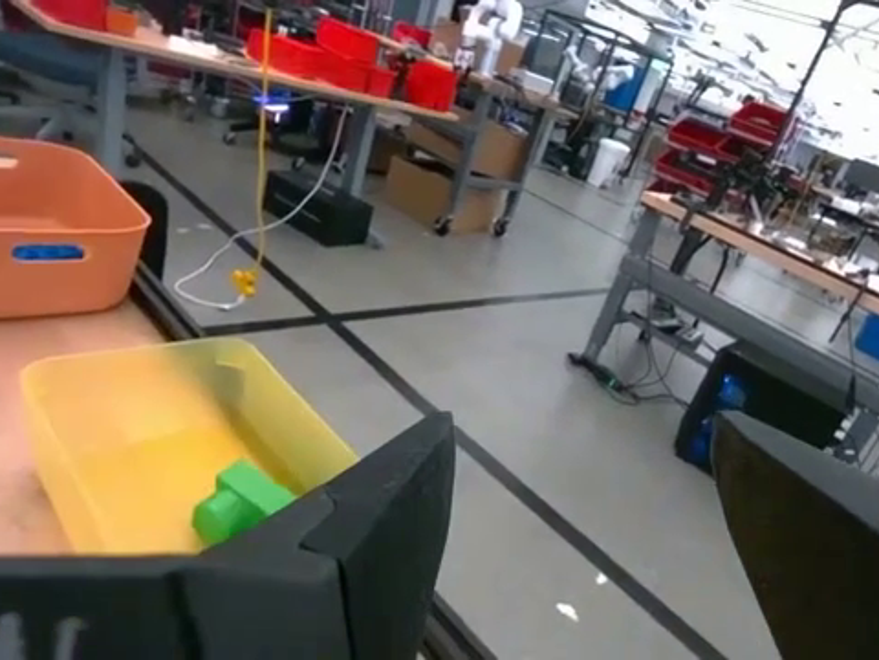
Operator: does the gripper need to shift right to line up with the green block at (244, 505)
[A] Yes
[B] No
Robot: [B]
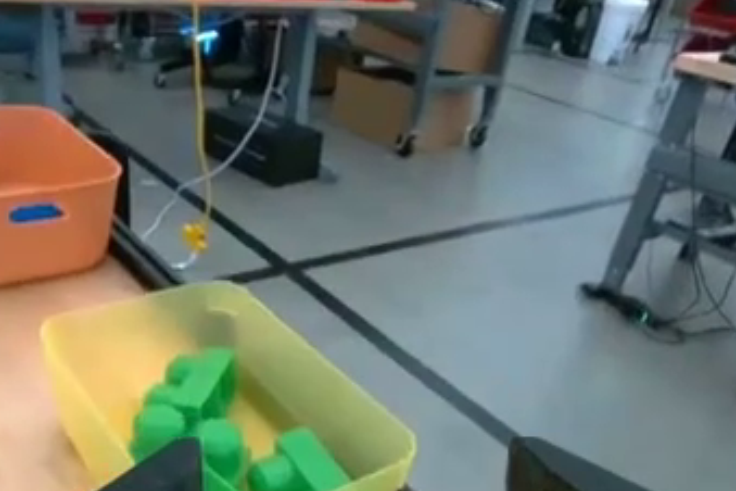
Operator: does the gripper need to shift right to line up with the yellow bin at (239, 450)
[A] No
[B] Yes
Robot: [A]
